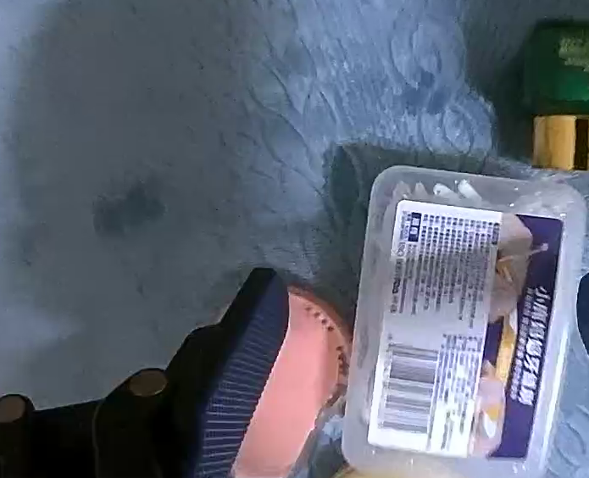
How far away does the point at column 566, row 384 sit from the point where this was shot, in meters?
Depth: 0.149 meters.
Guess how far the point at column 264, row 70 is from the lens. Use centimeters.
The depth is 17.4 centimeters.
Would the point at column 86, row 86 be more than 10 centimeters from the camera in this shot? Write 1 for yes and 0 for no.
1
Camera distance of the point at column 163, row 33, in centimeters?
Looks like 18.6 centimeters.
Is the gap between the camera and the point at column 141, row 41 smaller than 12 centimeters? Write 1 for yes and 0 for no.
0
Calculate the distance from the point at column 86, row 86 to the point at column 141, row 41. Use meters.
Around 0.031 meters, point to point.
